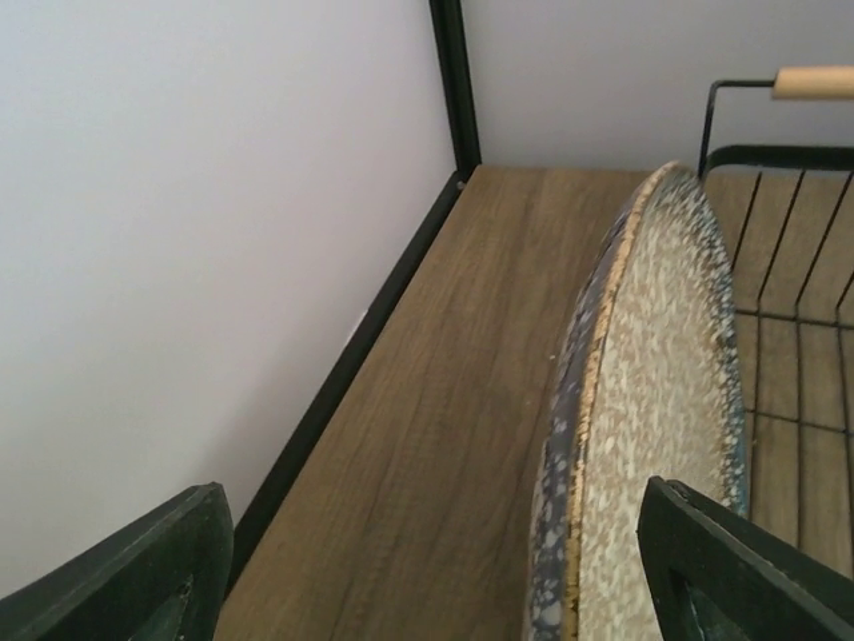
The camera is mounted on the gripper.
Moving straight along its axis, the tool tip reaches the level of the large speckled plate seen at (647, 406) after 8.0cm.
The lateral offset of the large speckled plate from the gripper fingertips is 7.4cm right.
